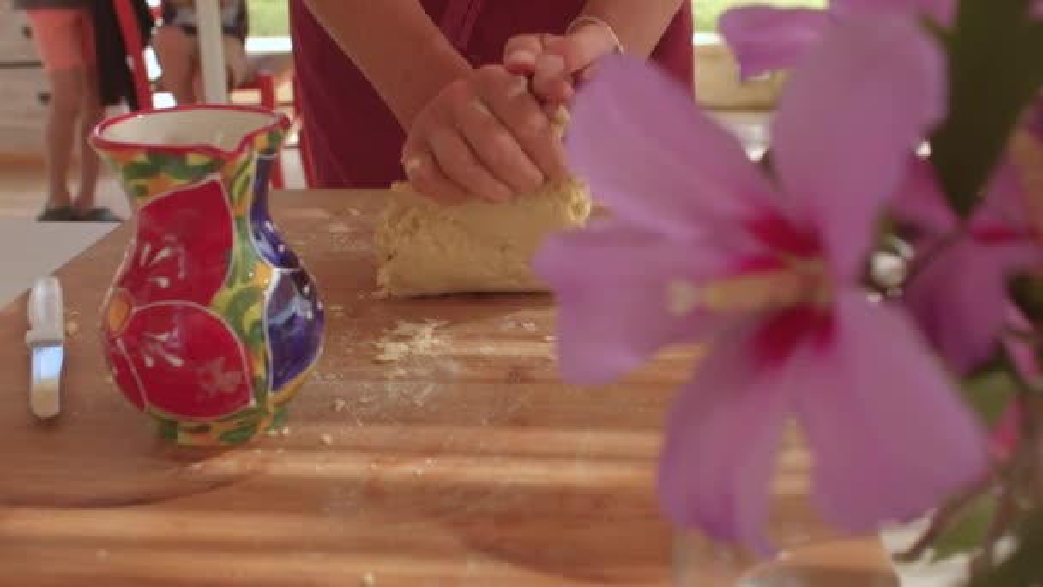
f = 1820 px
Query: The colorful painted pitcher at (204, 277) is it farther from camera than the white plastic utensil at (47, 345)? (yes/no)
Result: No
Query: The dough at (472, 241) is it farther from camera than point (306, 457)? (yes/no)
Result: Yes
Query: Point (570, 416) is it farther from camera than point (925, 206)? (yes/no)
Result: Yes
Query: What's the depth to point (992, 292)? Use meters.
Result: Somewhere near 0.554 meters.
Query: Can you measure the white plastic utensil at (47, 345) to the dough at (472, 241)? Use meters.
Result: It's about 0.278 meters.
